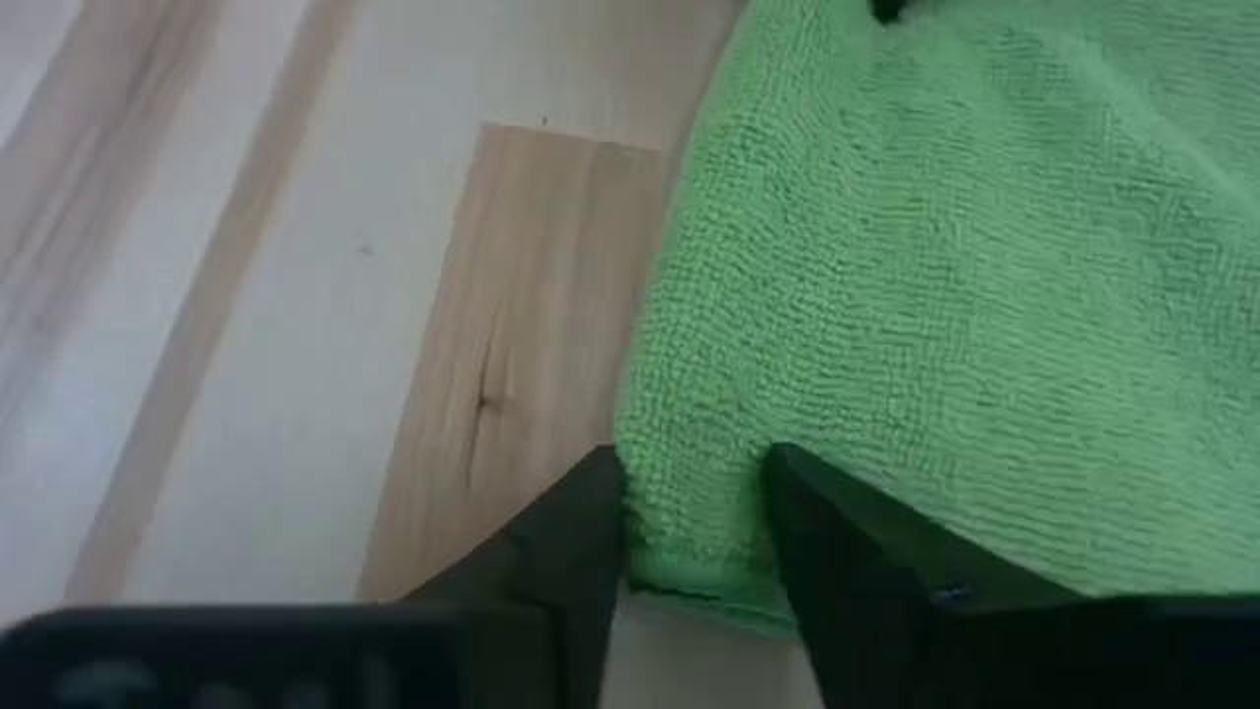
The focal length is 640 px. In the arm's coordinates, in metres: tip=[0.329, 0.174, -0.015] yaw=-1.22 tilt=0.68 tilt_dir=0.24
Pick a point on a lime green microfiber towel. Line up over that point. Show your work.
Lime green microfiber towel: pixel (951, 306)
Going straight down, the gripper lands at: (694, 466)
Error right in the image ≈ 0.045 m
Error up in the image ≈ 0.028 m
Image right, in the arm's axes = (cos(yaw), sin(yaw)) = (cos(-1.22), sin(-1.22)) = (0.344, -0.939)
Image up, in the arm's axes = (-sin(yaw), cos(yaw)) = (0.939, 0.344)
Move = error right × image right + error up × image up = 0.045 × (0.344, -0.939) + 0.028 × (0.939, 0.344) = (0.042, -0.033) m
Goal = tip + move = (0.329, 0.174) + (0.042, -0.033) = (0.371, 0.141) m
Distance to move = √(0.042² + (-0.033)²) = 0.053 m
Lined up already (within 0.02 m)? 0.053 ≥ 0.02, so no
